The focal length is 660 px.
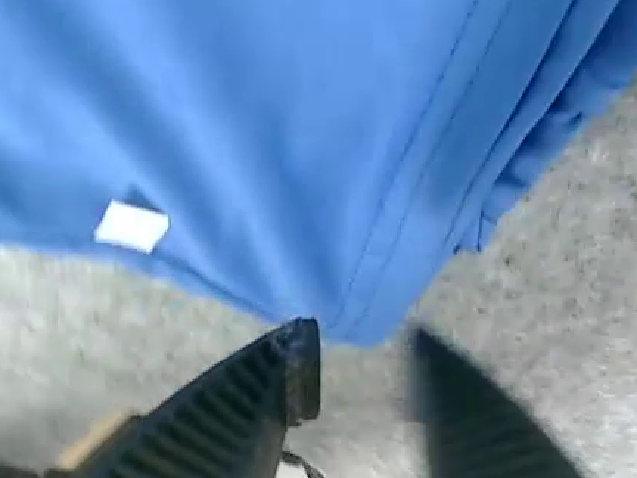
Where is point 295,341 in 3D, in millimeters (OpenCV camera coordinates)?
(-4, 19, 125)

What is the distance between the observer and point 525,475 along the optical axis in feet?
0.293

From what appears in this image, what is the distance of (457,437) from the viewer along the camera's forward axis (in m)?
0.098

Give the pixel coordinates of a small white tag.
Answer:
(131, 226)

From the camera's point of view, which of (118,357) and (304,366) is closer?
(304,366)

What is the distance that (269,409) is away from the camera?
0.365 ft

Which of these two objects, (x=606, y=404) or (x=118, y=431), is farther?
(x=118, y=431)

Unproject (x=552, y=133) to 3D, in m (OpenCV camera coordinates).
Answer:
(0.047, -0.021, 0.132)

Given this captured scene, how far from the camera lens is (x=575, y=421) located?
0.723ft

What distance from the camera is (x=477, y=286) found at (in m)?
0.193

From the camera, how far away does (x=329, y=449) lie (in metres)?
0.246

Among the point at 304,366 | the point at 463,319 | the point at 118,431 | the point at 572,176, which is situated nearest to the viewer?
the point at 304,366

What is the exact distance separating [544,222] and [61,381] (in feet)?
0.585

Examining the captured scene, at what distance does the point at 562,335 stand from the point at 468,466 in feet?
0.393

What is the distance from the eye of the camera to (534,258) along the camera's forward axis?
18.4 cm

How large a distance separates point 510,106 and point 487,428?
5.7 centimetres

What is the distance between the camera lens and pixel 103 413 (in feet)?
0.838
